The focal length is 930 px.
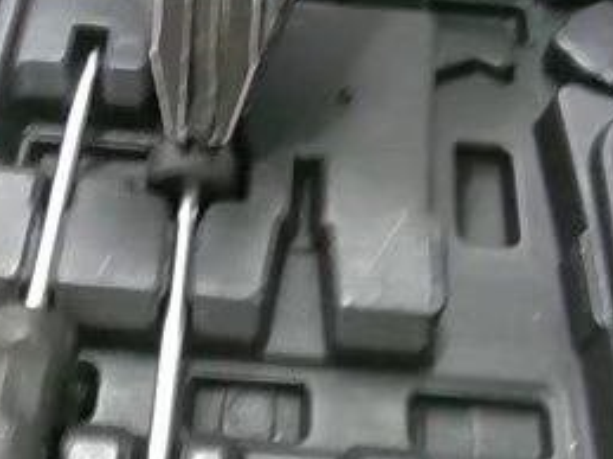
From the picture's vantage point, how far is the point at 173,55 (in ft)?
0.608

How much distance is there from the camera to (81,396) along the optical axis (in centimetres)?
18.0

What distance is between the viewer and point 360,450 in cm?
16.9

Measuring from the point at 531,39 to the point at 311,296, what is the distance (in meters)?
0.107

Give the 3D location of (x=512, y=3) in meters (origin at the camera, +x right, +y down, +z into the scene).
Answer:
(0.056, -0.061, 0.265)

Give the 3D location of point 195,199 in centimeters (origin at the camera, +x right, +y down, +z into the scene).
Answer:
(-2.4, -0.6, 19.9)

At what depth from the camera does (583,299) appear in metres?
0.195

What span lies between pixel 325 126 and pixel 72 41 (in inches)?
2.58

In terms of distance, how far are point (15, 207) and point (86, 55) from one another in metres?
0.051

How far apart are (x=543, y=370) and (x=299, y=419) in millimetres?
52

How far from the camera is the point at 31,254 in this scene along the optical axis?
19.2 centimetres

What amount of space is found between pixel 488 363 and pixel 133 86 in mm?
106

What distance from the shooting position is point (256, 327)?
0.189m

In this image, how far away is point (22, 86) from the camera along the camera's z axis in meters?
0.222

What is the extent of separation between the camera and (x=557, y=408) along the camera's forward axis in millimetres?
186

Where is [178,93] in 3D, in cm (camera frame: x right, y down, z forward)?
(-2.6, -2.7, 18.9)

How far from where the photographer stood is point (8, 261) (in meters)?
0.187

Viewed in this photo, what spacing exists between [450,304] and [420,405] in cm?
2.4
